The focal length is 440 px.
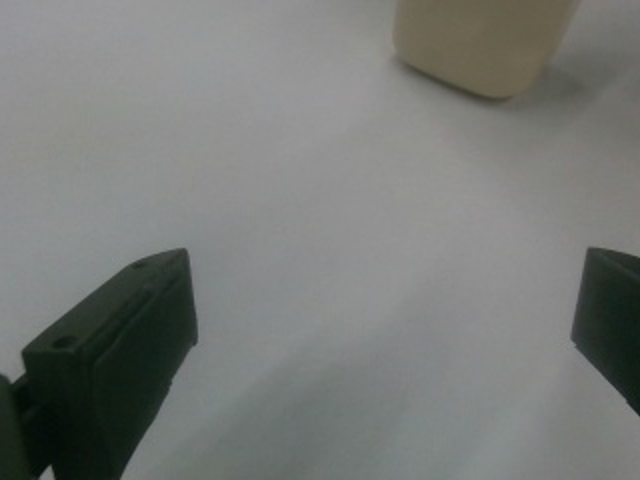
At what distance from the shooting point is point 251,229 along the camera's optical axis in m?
0.173

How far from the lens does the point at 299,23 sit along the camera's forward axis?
27.4 centimetres

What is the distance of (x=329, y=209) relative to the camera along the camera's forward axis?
18.0 centimetres

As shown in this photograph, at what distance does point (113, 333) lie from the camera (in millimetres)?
64

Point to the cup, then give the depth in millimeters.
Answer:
(483, 45), 202 millimeters

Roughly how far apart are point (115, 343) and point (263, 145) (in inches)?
5.92

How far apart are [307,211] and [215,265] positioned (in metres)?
0.043

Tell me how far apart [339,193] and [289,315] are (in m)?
0.061

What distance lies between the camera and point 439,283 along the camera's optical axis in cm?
16.0

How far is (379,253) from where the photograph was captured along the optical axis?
168 millimetres

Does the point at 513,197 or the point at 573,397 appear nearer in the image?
the point at 573,397

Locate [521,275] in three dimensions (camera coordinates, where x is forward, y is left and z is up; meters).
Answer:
(0.163, -0.077, -0.013)

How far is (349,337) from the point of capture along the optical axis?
5.78 inches

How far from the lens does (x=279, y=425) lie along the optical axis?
0.130 m

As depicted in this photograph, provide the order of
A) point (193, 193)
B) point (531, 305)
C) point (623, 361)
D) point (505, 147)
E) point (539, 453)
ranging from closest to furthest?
point (623, 361), point (539, 453), point (531, 305), point (193, 193), point (505, 147)

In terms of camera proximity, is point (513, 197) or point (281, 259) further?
point (513, 197)

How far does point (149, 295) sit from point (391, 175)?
13.9 centimetres

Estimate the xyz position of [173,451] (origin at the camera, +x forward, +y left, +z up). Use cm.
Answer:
(12.5, 4.2, -6.0)
